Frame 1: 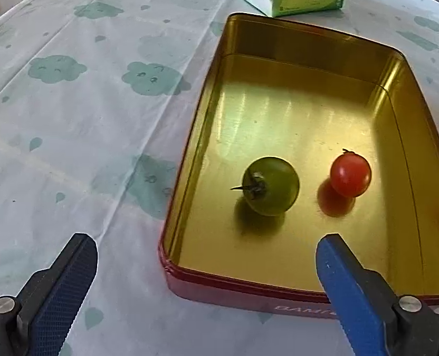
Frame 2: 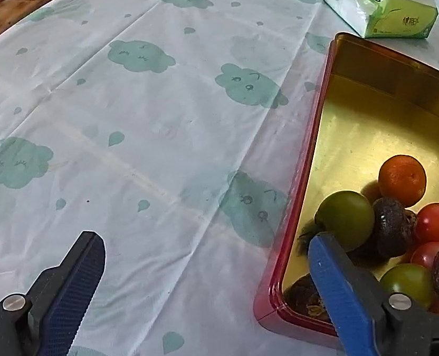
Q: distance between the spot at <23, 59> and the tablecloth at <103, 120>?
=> approx 13.6 centimeters
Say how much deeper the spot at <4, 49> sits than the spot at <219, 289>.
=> It's 9.7 centimeters farther away.
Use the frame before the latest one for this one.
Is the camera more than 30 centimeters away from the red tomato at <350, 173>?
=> No.
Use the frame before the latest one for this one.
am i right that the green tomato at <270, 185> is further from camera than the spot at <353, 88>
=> No.
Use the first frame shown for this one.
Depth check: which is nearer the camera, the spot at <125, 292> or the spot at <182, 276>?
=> That would be the spot at <182, 276>.
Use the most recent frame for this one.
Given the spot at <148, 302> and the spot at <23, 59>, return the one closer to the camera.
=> That's the spot at <148, 302>.
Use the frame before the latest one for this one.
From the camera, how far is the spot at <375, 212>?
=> Somewhere near 22.1 centimeters.
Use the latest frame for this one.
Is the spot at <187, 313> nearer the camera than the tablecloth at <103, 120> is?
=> Yes.
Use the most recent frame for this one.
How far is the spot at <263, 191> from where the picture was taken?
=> Depth: 21.7 centimeters.
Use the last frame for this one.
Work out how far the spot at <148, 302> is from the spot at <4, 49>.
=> Roughly 30.4 centimeters.
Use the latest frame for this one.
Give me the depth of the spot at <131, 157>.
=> Looks like 22.2 centimeters.
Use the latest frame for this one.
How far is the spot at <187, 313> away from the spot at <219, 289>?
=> Just about 2.3 centimeters.
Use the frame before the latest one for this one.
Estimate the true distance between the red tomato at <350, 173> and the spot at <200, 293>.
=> roughly 12.5 centimeters
